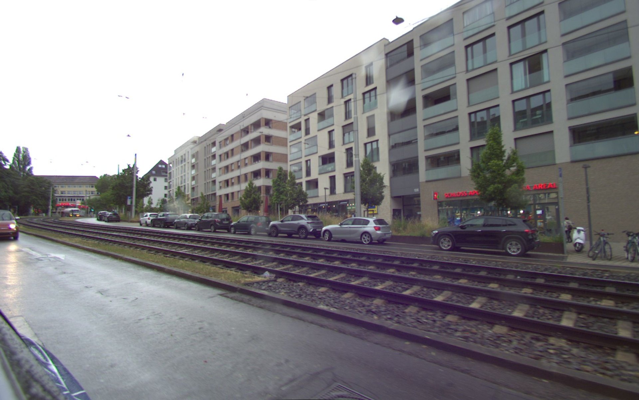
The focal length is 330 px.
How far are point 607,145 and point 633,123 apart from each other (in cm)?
457

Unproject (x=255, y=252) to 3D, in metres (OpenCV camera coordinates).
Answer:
(-2.32, 2.03, 13.01)

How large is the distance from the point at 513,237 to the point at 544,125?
14.3 meters

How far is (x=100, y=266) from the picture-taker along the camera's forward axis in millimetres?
8709

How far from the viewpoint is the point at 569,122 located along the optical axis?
22.3 m

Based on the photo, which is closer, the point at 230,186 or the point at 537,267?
the point at 537,267

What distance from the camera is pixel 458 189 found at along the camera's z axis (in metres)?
28.4

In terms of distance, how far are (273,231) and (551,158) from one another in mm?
20038

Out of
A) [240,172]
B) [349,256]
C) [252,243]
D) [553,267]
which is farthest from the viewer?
[240,172]

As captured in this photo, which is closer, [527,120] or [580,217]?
[580,217]

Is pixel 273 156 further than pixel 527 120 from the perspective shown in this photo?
Yes

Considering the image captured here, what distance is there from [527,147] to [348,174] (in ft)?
62.8

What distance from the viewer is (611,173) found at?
20533 millimetres

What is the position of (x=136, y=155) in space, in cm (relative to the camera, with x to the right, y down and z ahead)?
(-2931, -689, 5454)

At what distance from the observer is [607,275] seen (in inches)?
321

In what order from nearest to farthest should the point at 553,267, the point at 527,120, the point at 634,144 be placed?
the point at 553,267, the point at 634,144, the point at 527,120

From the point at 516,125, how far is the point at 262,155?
39952 millimetres

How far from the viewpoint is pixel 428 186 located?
3077 cm

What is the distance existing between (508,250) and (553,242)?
305 centimetres

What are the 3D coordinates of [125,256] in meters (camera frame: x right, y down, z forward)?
(-5.59, 1.65, 9.80)

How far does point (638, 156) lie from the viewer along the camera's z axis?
1959 centimetres

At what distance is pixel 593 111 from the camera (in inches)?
837

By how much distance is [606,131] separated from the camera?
78.7 feet
